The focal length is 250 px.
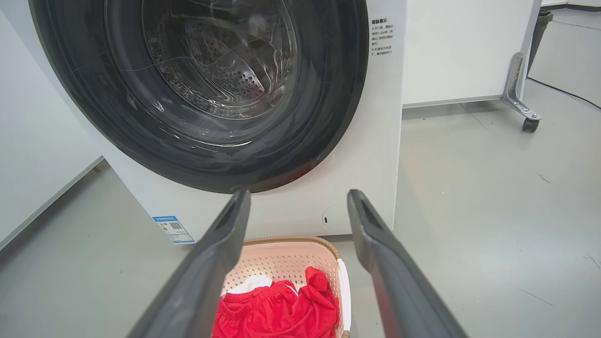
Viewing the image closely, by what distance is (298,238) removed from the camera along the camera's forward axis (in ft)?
1.551

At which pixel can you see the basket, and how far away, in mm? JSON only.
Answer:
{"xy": [288, 256], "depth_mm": 493}

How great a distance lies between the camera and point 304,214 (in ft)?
1.858

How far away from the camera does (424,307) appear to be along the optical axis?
0.188 feet

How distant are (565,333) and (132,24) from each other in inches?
35.10

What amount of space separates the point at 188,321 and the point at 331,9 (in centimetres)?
37.6

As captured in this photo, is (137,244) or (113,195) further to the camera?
(113,195)

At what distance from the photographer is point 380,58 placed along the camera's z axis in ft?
1.249

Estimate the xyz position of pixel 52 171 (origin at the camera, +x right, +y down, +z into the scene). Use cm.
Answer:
(-100.5, 0.8, 99.9)

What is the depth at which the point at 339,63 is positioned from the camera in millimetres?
370

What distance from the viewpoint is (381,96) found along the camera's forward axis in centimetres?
41.1

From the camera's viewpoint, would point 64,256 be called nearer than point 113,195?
Yes

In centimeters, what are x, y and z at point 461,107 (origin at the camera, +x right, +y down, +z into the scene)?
(74.6, -28.3, 113.9)

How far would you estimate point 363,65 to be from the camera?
36.8cm

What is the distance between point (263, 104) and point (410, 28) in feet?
2.347

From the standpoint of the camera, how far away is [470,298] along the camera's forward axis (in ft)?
1.474

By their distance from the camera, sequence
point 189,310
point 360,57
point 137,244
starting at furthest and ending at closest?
point 137,244, point 360,57, point 189,310

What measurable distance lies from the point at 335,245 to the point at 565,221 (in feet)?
1.842
